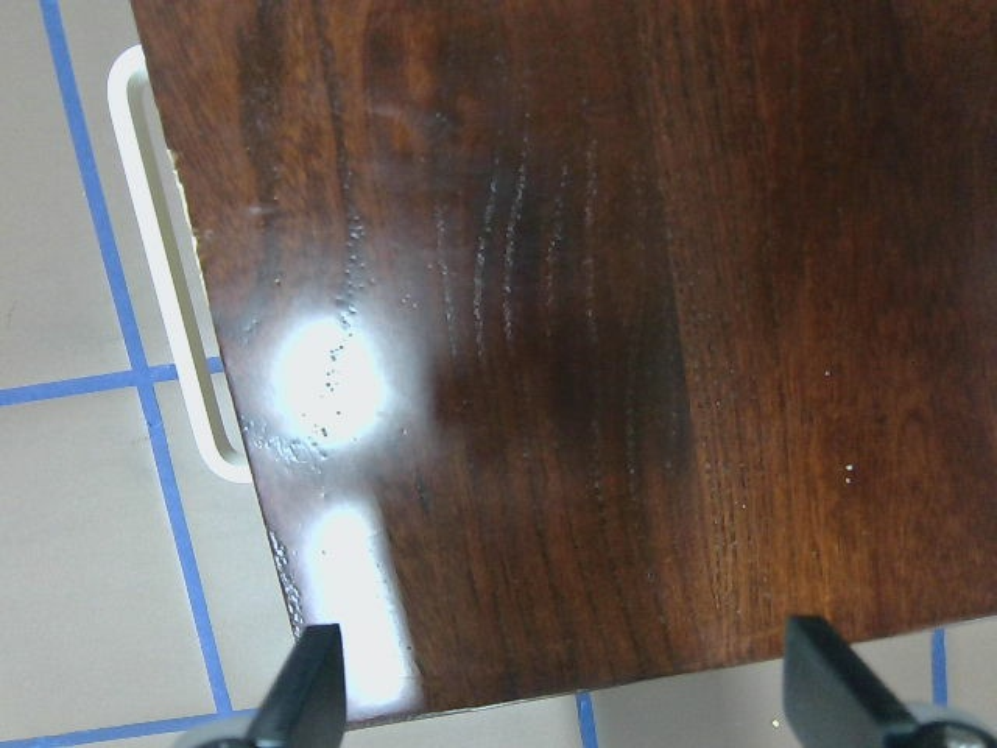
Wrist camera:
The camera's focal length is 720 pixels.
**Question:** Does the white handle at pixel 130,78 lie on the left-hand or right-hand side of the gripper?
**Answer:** left

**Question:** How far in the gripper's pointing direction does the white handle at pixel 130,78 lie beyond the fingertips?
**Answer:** approximately 0.118 metres

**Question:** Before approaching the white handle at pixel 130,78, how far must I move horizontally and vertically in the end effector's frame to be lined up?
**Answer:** left 0.148 metres / up 0.153 metres

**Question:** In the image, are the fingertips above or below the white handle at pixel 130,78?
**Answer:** below

